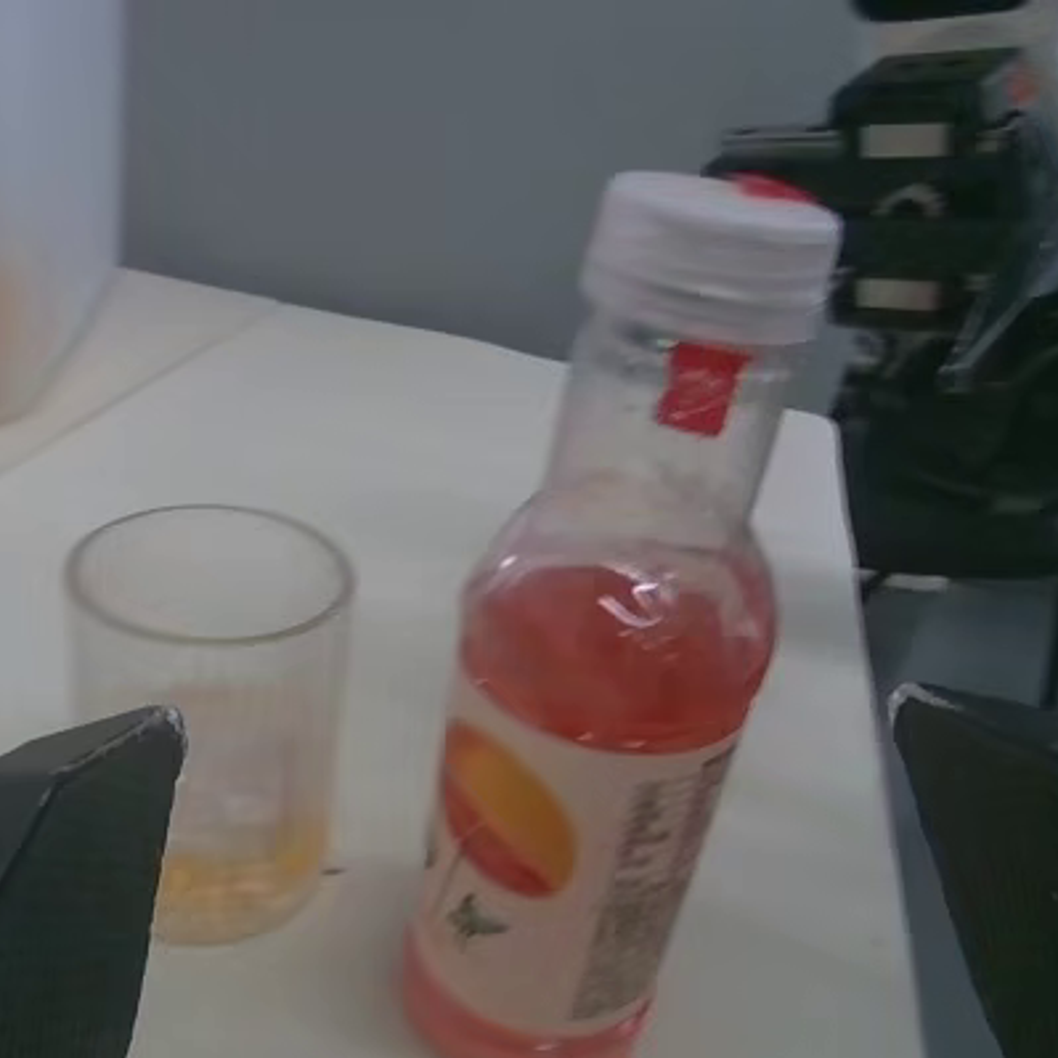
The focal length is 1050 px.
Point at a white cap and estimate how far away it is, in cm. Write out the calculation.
Pixel: (725, 263)
Endpoints: (595, 229), (828, 281)
Size in the image = sqrt((828 - 595)^2 + (281 - 229)^2) = 239 px
Actual size: about 3.8 cm
Depth = focal length * actual size / size in the image = 1050 * 3.8 / 239 = 16.7 cm
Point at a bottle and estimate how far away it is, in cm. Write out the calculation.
Pixel: (619, 608)
Endpoints: (470, 580), (761, 680)
Size in the image = sqrt((761 - 470)^2 + (680 - 580)^2) = 308 px
Actual size: about 5.9 cm
Depth = focal length * actual size / size in the image = 1050 * 5.9 / 308 = 20.1 cm
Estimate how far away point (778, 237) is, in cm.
16.1
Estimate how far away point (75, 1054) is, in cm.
7.3
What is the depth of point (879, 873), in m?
0.324
